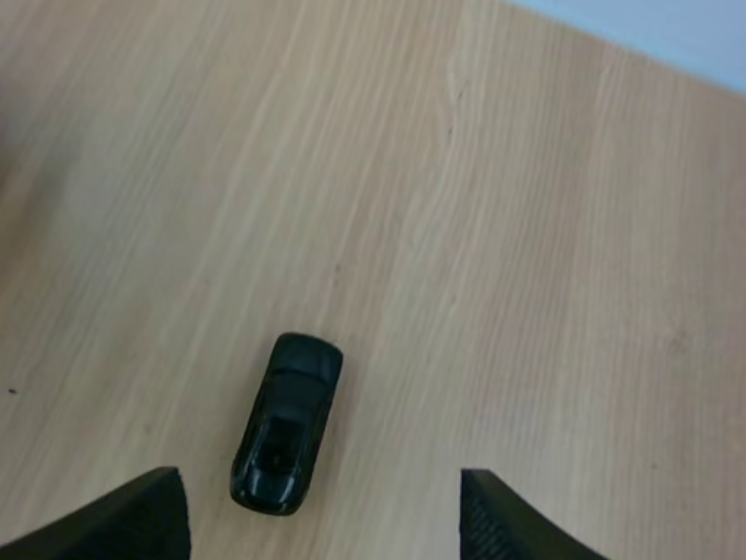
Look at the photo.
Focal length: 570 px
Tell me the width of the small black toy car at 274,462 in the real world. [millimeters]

26

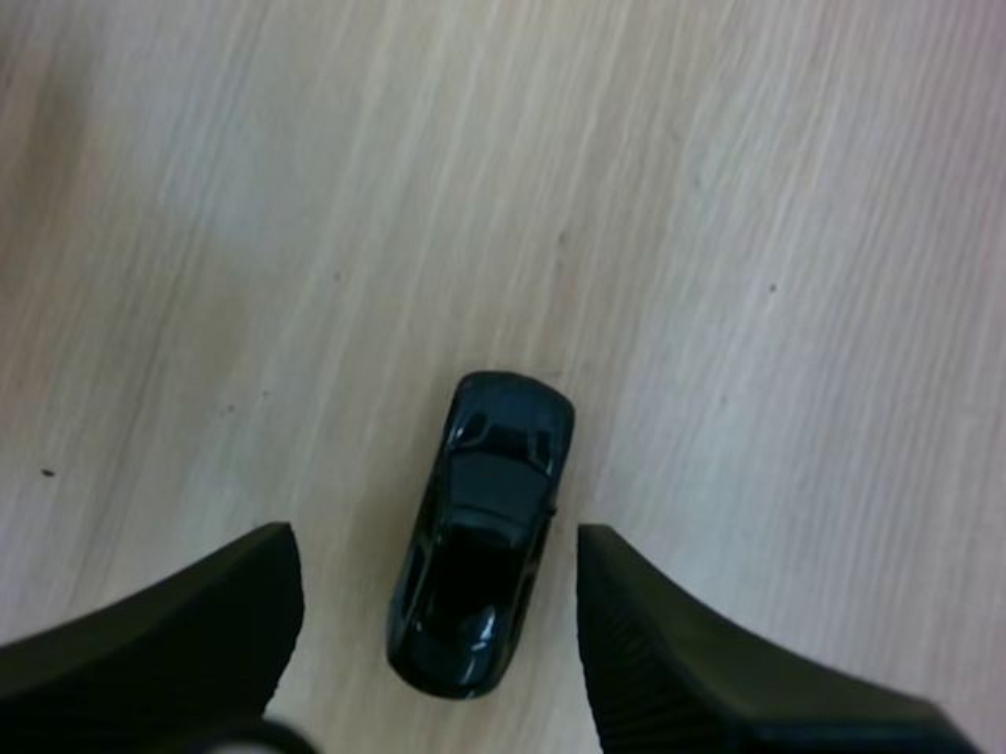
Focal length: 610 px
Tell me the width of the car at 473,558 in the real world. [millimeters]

27

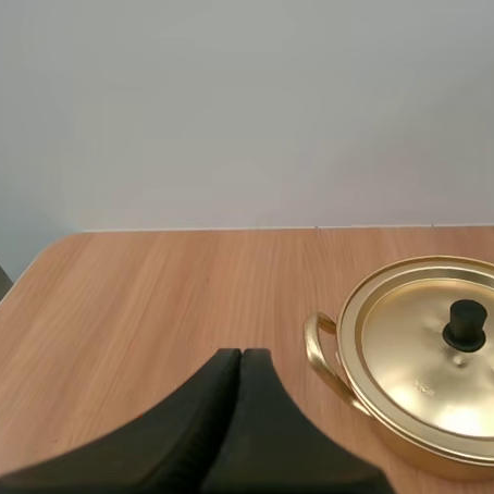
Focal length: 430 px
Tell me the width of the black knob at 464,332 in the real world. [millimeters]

22

